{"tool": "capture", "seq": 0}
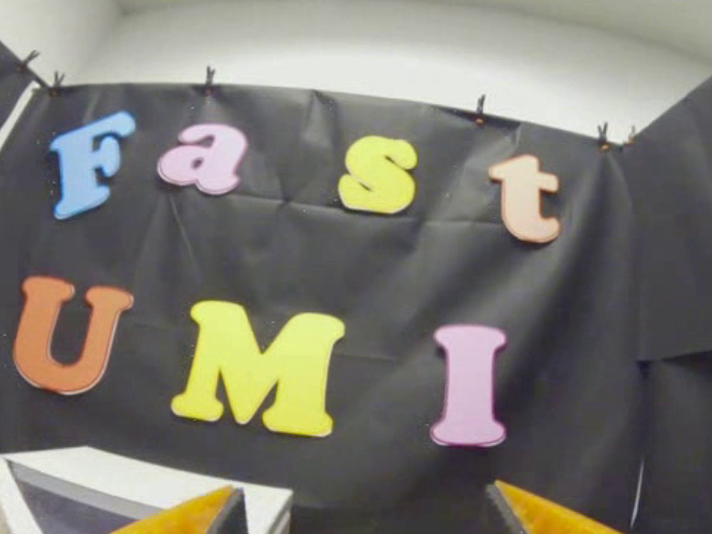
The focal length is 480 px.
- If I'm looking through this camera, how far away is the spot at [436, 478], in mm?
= 887
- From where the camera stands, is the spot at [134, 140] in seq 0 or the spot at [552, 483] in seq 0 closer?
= spot at [552, 483] in seq 0
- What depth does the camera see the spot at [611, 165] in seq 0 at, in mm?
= 1181
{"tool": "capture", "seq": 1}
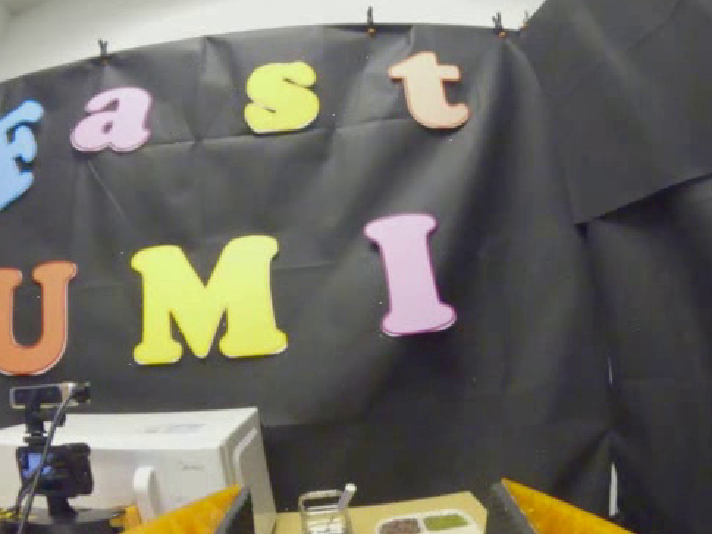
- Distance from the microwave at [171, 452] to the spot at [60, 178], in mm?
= 943
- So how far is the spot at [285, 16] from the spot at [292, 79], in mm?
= 388
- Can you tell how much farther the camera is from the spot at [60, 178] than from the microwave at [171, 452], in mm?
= 545
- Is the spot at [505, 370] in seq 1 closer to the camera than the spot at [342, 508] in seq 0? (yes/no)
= no
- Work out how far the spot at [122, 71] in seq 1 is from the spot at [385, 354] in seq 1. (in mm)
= 1151
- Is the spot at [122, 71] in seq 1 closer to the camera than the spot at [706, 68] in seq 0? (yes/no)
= yes
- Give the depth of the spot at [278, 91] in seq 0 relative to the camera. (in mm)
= 1254
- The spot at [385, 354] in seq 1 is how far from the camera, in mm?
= 987
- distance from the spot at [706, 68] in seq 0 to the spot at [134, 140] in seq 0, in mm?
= 2686
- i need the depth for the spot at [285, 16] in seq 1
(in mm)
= 1319
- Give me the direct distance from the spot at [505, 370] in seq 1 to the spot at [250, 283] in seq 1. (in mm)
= 619
